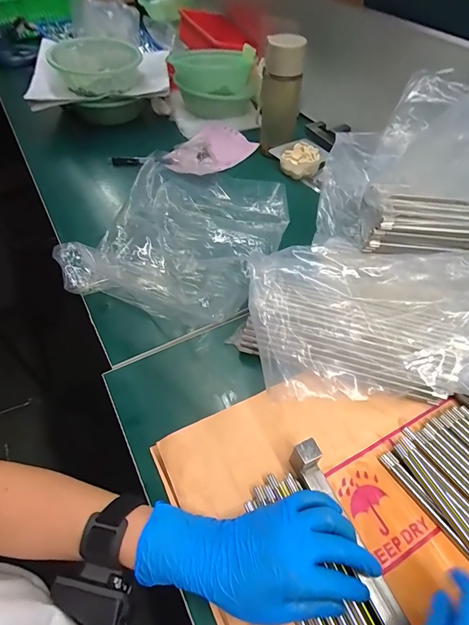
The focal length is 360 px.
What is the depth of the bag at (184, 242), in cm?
56.1
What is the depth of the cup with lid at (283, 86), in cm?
67.2
